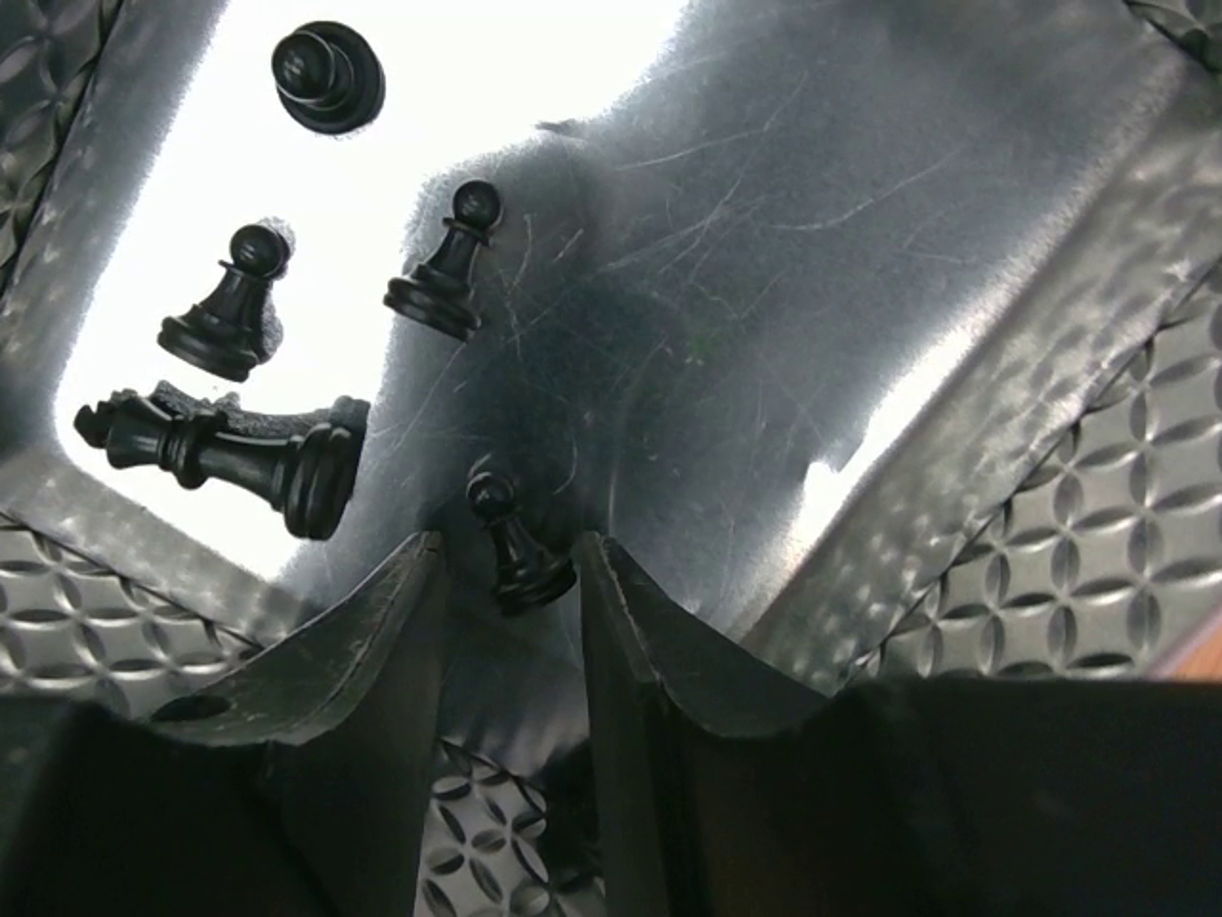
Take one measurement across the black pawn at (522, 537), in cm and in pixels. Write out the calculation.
Physical span ≈ 2.4 cm
Edges: (506, 475), (540, 607)
Apparent span = √((540 - 506)² + (607 - 475)²) = 136 px
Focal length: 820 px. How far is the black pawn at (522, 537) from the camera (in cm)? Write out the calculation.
Distance = focal length · physical span / apparent span = 820 · 2.4 / 136 = 14.5 cm
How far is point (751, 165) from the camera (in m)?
0.131
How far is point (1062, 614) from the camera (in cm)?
12.7
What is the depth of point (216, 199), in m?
0.133
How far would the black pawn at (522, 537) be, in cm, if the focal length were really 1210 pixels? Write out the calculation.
Distance = focal length · physical span / apparent span = 1210 · 2.4 / 136 = 21.4 cm
